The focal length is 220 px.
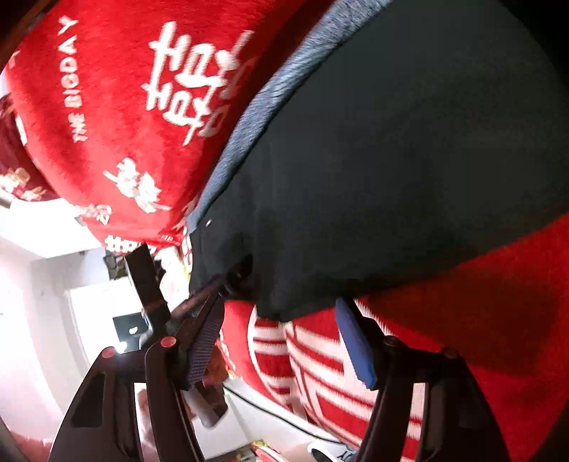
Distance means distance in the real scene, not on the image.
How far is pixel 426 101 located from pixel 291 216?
0.123 metres

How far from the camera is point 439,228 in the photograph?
7.8 centimetres

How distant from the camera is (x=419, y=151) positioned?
79 mm

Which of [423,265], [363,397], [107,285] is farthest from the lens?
[107,285]

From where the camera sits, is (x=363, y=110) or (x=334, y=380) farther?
(x=334, y=380)

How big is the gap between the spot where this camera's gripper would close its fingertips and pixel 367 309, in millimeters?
53

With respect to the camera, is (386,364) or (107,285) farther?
(107,285)

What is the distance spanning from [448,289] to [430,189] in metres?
0.048

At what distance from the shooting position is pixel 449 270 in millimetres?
80

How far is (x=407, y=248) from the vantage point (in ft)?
0.309

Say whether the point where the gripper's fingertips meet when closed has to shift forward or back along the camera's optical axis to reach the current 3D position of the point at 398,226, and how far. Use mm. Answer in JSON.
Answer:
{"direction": "back", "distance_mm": 33}

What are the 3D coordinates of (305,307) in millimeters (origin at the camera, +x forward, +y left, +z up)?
(164, -20, -51)

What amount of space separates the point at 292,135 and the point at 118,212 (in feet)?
2.399

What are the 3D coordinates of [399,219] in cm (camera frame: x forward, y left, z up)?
(9.6, -5.9, 1.1)

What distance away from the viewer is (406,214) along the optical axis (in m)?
0.093

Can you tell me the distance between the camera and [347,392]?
0.142m

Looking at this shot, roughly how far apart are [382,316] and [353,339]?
1.58 inches

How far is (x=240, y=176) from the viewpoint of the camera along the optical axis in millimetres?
243

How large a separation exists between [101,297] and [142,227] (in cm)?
289.2

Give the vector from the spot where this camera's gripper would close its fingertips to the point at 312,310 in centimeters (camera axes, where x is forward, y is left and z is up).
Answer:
(3.1, -2.4, -1.6)

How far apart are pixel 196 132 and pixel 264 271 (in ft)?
0.698

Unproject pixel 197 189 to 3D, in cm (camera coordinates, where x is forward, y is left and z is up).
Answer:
(45.2, 18.4, 11.7)

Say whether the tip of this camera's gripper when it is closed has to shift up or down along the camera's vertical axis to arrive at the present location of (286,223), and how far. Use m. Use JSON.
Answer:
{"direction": "up", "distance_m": 0.051}

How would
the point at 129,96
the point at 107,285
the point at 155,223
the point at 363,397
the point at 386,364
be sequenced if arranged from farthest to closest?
the point at 107,285, the point at 155,223, the point at 129,96, the point at 363,397, the point at 386,364

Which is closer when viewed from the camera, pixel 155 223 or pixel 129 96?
pixel 129 96

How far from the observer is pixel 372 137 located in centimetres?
10.0

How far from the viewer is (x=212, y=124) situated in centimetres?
24.9
